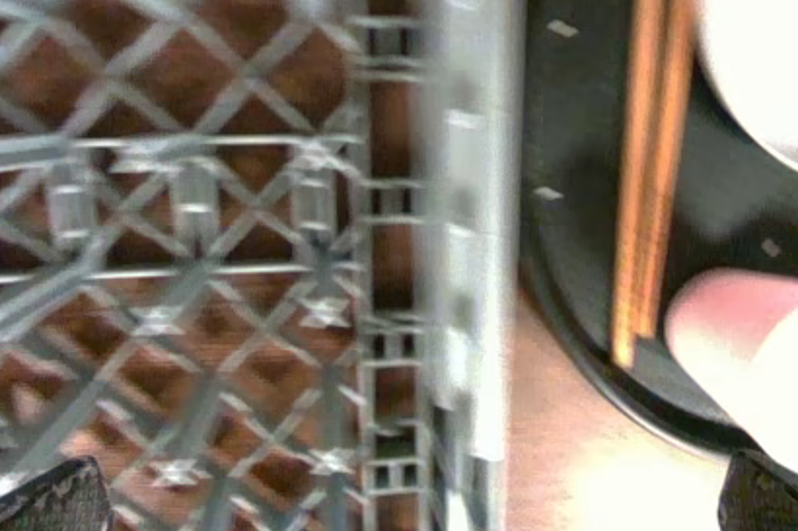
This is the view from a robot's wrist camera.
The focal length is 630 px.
Would the round black tray at [765, 222] remain out ahead of the end effector after it moves 38 centimetres forward? Return JSON. Answer: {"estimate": false}
Relative to where the hand is now, is the round black tray at [765, 222] left or right? Return JSON. Answer: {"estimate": "right"}
